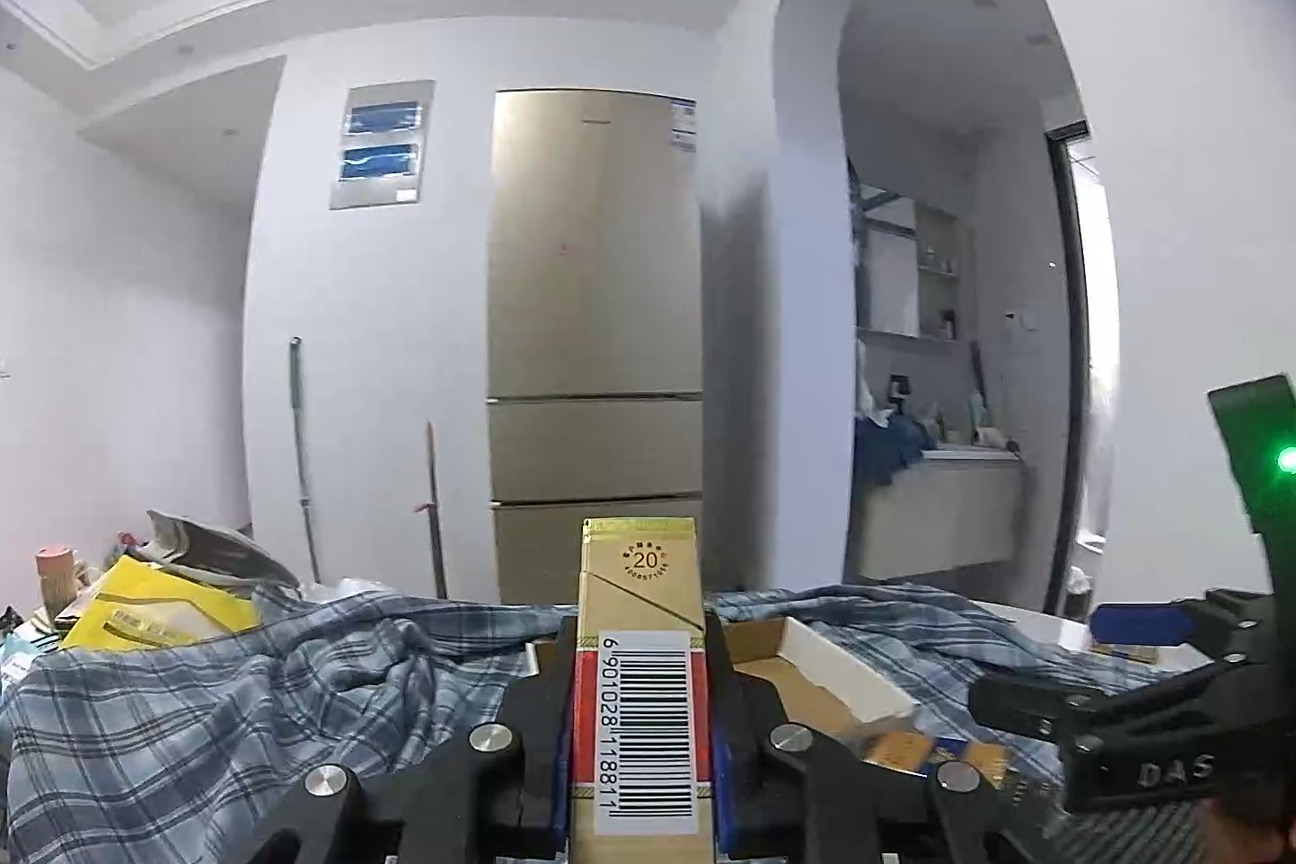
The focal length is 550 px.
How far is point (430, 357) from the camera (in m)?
1.65
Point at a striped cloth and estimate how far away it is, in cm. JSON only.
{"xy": [362, 671], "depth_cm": 38.1}
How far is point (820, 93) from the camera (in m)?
1.32
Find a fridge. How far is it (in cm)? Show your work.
Location: (596, 404)
Endpoints: (488, 346), (700, 346)
Apparent span = 700 - 488 = 212 px
True span ≈ 51.3 cm
Distance = focal length · true span / apparent span = 550 · 51.3 / 212 = 133.1 cm
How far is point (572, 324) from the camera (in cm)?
125.2
